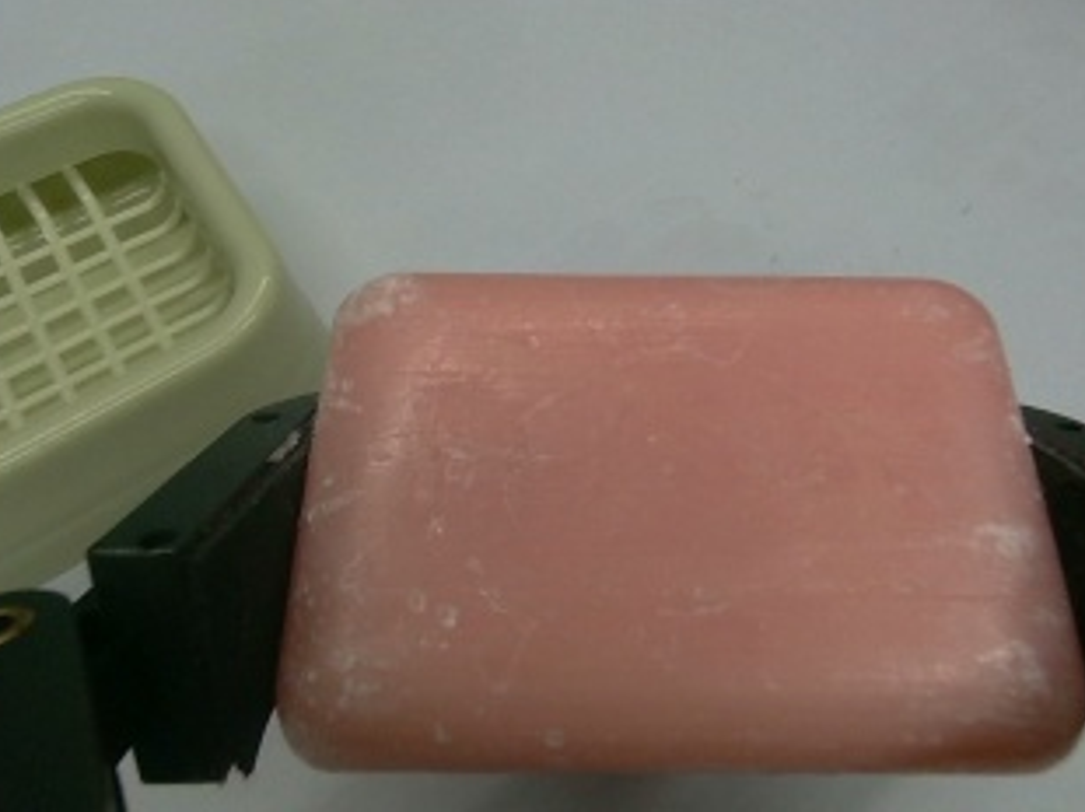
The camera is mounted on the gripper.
the pink soap bar @ [677, 558] range from camera - 7 cm.
the pink soap bar @ [677, 558] length estimate - 7 cm.
the pink soap bar @ [677, 558] grasp width - 5 cm.
